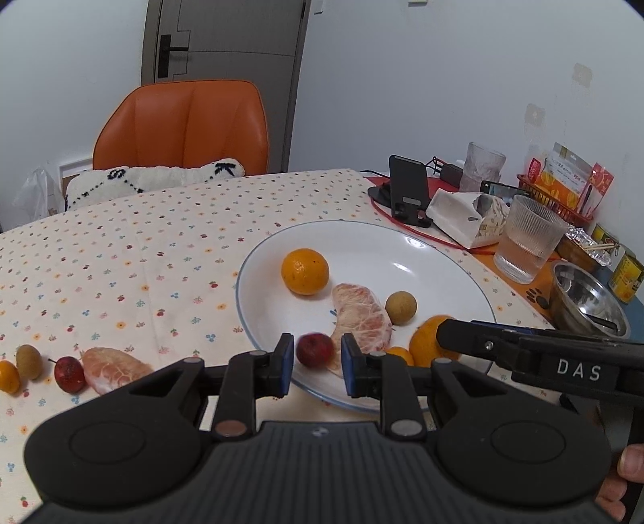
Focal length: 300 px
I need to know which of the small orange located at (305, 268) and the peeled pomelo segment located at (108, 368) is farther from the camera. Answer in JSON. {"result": "small orange"}
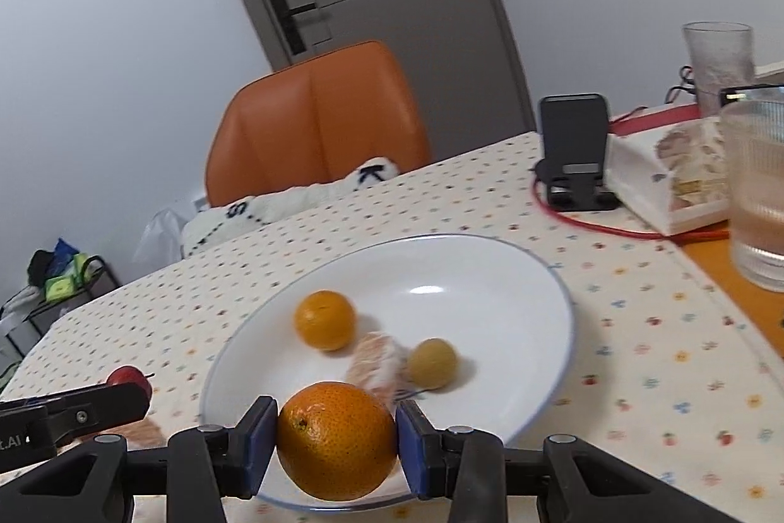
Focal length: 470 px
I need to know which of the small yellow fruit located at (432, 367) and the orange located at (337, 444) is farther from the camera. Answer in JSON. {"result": "small yellow fruit"}
